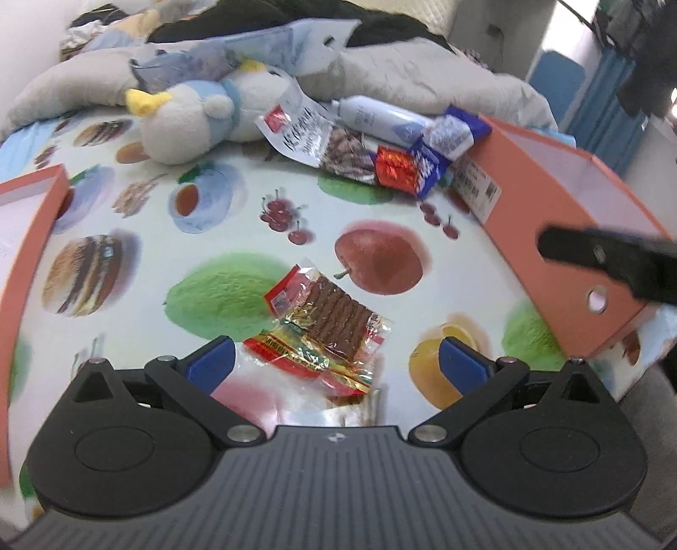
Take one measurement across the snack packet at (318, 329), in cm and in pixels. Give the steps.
True span ≈ 8.9 cm
Opposite edges: (266, 301), (371, 357)
Span in pixels = √((371 − 266)² + (357 − 301)²) = 119 px
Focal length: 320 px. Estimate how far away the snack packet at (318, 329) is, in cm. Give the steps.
Distance = focal length × true span / span in pixels = 320 × 8.9 / 119 = 23.9 cm
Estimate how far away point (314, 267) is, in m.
0.268
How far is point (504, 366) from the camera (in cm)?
9.1
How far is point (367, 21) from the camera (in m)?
0.649
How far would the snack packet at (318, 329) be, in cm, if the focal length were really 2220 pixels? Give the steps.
Distance = focal length × true span / span in pixels = 2220 × 8.9 / 119 = 166.0 cm
